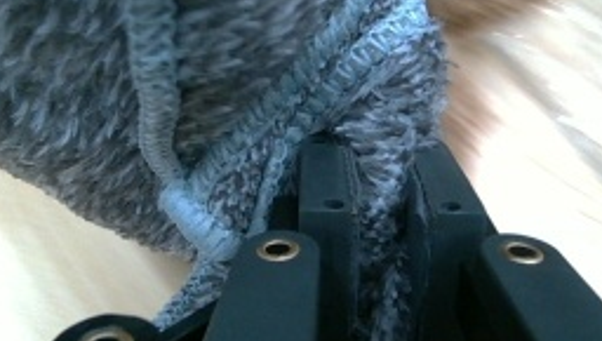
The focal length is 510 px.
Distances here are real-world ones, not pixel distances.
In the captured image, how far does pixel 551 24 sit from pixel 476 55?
0.057 m

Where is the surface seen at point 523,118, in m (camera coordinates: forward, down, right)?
(0.214, -0.022, 0.096)

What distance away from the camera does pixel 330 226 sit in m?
0.079

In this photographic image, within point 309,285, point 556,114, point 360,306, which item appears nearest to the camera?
point 309,285

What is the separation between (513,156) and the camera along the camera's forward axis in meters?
0.203

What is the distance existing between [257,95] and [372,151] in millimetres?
25

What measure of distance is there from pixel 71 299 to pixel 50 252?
0.016 meters

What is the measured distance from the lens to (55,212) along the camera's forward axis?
0.519ft

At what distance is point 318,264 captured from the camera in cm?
7.0

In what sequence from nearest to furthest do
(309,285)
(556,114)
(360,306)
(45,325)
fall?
(309,285)
(360,306)
(45,325)
(556,114)

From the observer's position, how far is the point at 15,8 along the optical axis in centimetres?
8.0

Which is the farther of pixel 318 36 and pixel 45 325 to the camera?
pixel 45 325

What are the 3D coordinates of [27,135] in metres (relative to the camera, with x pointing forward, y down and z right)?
(0.093, -0.006, -0.048)

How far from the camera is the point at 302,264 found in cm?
7.0

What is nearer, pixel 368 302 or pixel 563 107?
pixel 368 302

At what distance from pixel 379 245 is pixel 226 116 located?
0.038 meters

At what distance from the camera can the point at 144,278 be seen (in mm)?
153

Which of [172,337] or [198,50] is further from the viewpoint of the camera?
[198,50]

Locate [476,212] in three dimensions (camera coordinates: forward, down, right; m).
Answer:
(0.077, 0.006, 0.027)

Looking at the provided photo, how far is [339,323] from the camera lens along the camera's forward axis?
3.23 inches

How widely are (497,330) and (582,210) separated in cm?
15.7

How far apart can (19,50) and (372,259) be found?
0.226 feet

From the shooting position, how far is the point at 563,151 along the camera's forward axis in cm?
20.9
